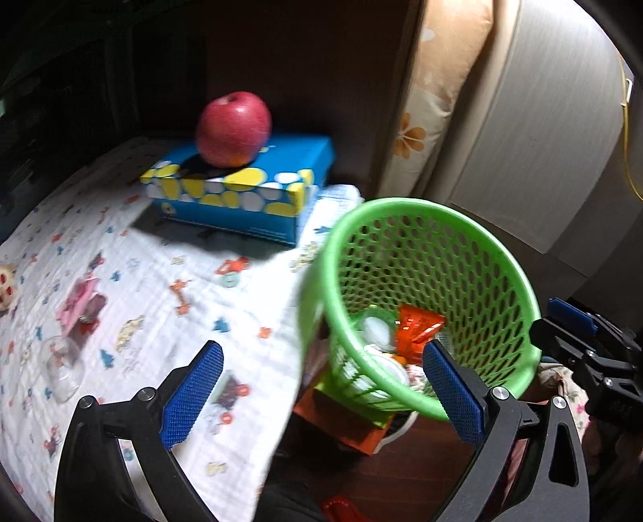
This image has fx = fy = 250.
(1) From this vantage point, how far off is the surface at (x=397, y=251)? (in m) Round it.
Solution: 0.35 meters
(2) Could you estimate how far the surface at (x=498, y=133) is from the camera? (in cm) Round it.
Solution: 37 centimeters
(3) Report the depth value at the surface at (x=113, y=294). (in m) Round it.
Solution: 0.23 meters
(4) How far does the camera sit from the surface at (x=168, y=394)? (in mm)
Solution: 67 millimeters
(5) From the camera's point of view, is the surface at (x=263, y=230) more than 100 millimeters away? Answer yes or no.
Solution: yes
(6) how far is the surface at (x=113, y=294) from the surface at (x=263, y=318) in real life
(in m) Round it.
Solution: 0.21 meters
